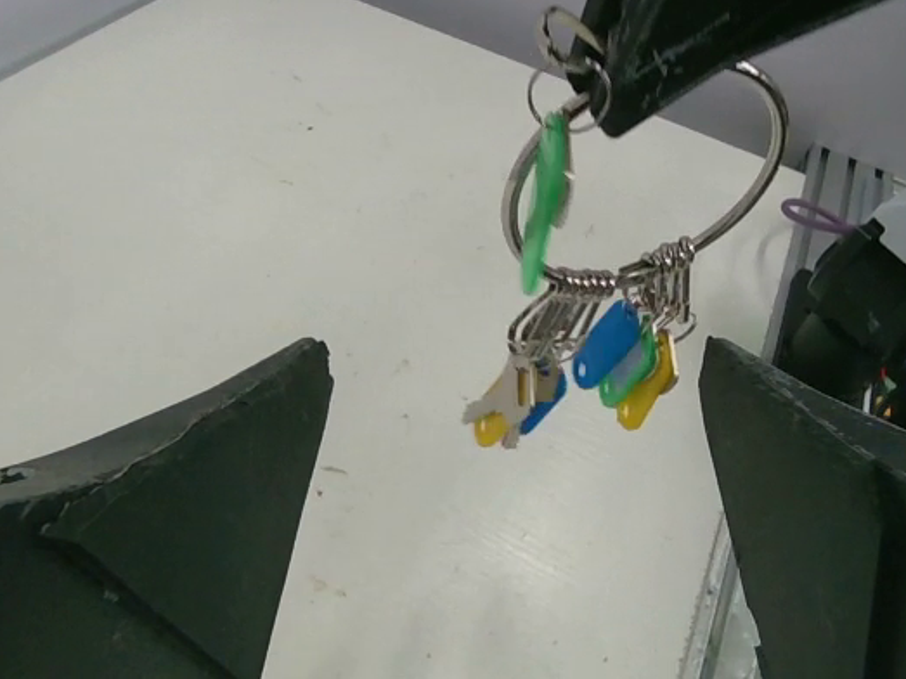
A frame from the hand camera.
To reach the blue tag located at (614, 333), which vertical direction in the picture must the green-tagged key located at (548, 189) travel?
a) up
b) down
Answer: b
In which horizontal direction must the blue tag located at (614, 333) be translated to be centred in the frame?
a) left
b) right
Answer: a
